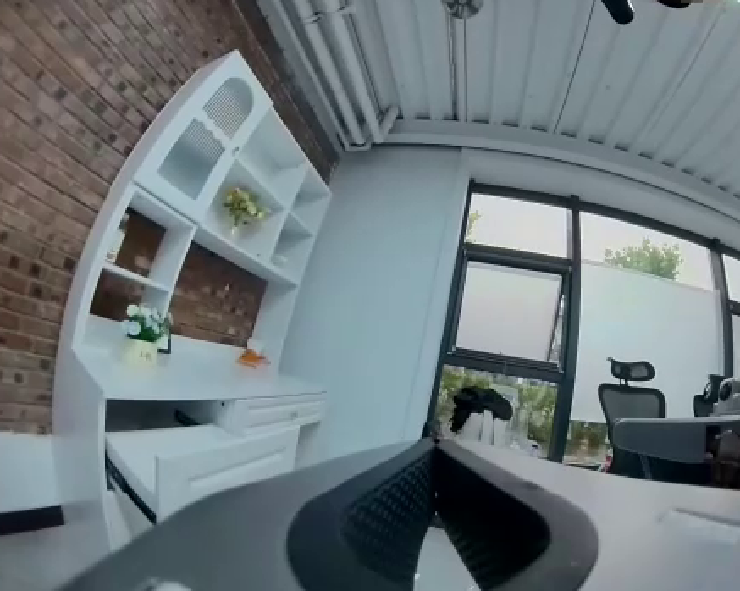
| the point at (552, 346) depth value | 1.54 m |
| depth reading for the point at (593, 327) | 1.43 m |
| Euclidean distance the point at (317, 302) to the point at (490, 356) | 1.27 m |
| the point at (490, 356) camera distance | 1.61 m |
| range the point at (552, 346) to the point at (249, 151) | 2.32 m |
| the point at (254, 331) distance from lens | 1.56 m |
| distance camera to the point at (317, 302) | 1.81 m |
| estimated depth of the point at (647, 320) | 1.28 m |
